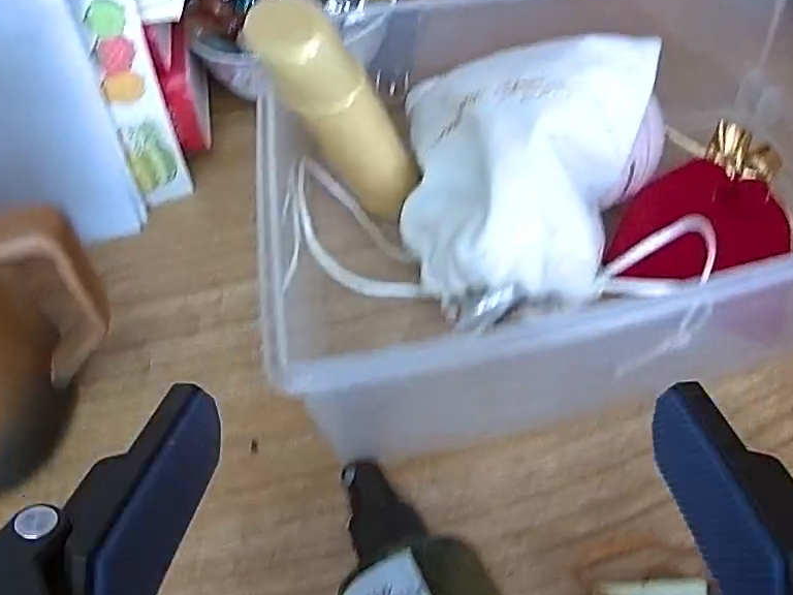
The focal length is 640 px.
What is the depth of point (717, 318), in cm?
16.4
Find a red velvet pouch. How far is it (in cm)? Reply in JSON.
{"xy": [717, 216], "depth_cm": 23.5}
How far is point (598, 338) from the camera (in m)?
0.16
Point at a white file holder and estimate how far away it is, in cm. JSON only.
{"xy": [4, 93], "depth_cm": 20.6}
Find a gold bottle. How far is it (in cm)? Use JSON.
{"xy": [334, 113], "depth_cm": 20.0}
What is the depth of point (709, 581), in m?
0.17
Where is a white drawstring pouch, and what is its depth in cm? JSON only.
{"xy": [521, 154], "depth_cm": 18.5}
